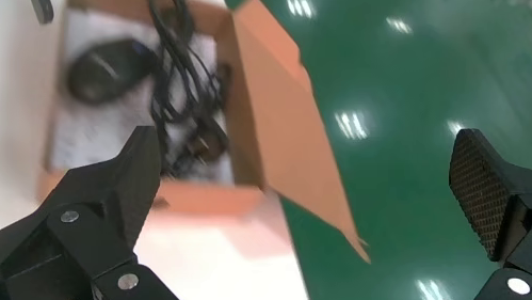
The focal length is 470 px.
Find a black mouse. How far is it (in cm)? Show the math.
Pixel: (112, 66)
Edges: (71, 95), (144, 45)
Span in pixels = sqrt((144 - 71)^2 + (95 - 45)^2) = 88 px
Real span ≈ 8.4 cm
Depth = focal length * real span / span in pixels = 470 * 8.4 / 88 = 44.9 cm
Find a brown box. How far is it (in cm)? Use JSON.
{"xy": [281, 154], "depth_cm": 45.4}
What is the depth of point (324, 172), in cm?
49.8
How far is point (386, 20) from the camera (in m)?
2.313
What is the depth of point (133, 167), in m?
0.123
